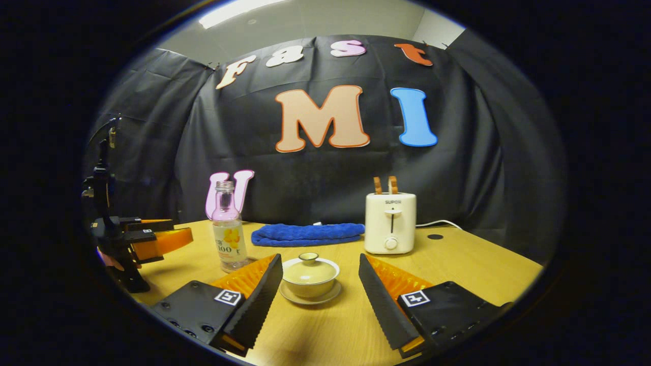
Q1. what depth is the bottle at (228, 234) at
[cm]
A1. Depth: 25.8 centimetres.

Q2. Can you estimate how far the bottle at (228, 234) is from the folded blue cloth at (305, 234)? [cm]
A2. 27.0 centimetres

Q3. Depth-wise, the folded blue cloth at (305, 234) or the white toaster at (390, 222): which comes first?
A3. The white toaster, I think.

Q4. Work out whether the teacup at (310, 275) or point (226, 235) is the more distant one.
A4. Point (226, 235) is further away.

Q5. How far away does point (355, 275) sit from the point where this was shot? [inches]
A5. That's 11.0 inches.

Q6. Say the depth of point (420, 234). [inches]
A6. It's roughly 19.4 inches from the lens.

